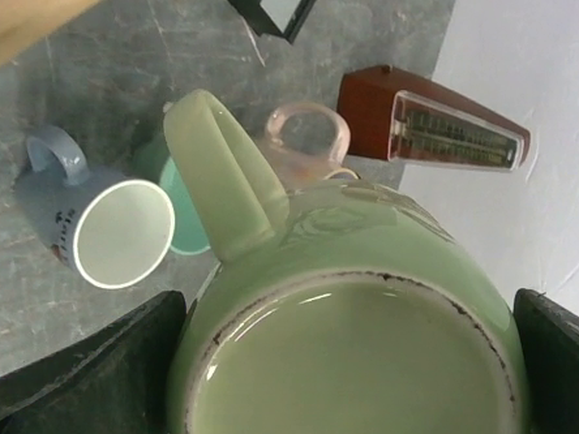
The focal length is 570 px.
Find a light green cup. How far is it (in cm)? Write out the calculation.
Pixel: (350, 390)
Endpoints: (189, 317), (510, 312)
Apparent size = sqrt((510 - 189)^2 + (317 - 312)^2) = 321 px
Actual size ≈ 6.8 cm
Depth = focal length * actual size / apparent size = 570 * 6.8 / 321 = 12.1 cm
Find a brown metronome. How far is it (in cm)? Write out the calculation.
Pixel: (415, 121)
Endpoints: (338, 105), (528, 133)
Apparent size = sqrt((528 - 338)^2 + (133 - 105)^2) = 192 px
Actual size ≈ 20.4 cm
Depth = focal length * actual size / apparent size = 570 * 20.4 / 192 = 60.6 cm
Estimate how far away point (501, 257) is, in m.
0.793
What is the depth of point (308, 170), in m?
0.451
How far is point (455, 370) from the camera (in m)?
0.115
